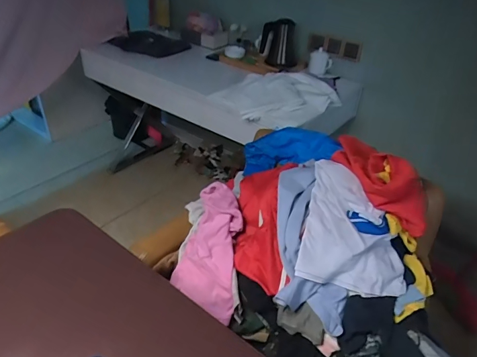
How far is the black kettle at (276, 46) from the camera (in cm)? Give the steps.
Edges: (280, 18), (279, 68)
Real size ≈ 22.4 cm
Size in pixels = √((280 − 279)² + (68 − 18)²) = 50 px
Focal length ≈ 380 px
Distance = focal length × real size ÷ size in pixels = 380 × 22.4 ÷ 50 = 170.2 cm
